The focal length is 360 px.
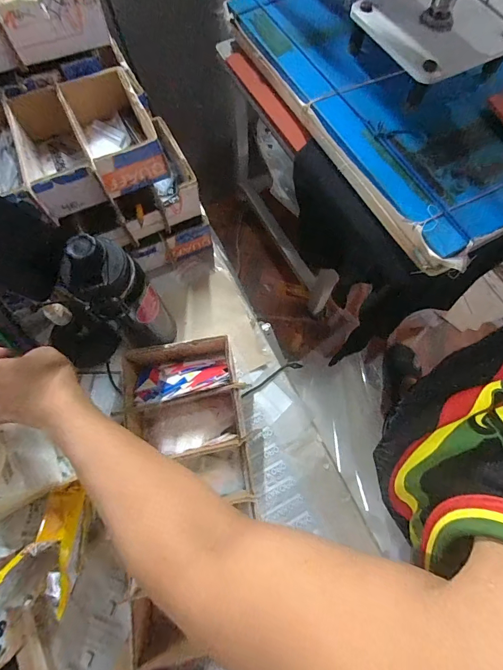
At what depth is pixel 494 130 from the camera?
473 millimetres

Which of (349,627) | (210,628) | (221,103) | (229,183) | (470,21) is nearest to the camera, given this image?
(349,627)

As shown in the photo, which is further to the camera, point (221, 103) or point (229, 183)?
point (229, 183)

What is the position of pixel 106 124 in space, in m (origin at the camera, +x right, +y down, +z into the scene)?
(-0.219, -0.324, 0.508)

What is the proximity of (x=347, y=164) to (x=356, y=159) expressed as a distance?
0.063 feet

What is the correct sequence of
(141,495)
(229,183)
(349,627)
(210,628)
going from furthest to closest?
(229,183), (141,495), (210,628), (349,627)

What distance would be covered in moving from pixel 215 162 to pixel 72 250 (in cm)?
112.1

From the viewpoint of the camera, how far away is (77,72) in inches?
18.80

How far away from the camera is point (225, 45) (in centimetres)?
64.0

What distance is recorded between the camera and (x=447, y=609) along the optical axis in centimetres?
15.7

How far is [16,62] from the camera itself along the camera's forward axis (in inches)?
17.19

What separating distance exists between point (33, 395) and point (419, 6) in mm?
746

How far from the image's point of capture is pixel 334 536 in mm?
522

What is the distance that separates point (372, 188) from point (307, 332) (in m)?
0.987

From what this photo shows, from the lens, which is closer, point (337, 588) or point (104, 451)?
point (337, 588)

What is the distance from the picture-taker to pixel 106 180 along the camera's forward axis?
0.450 meters

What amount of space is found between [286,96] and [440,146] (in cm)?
26.3

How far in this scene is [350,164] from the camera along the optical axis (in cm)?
48.6

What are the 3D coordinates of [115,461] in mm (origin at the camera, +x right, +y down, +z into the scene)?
(-118, 107, 335)

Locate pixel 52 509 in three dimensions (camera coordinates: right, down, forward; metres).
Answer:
(-0.240, 0.205, 0.474)

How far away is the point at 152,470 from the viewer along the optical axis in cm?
33.1

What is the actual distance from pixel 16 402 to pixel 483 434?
0.418 metres

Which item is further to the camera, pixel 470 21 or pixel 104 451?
pixel 470 21
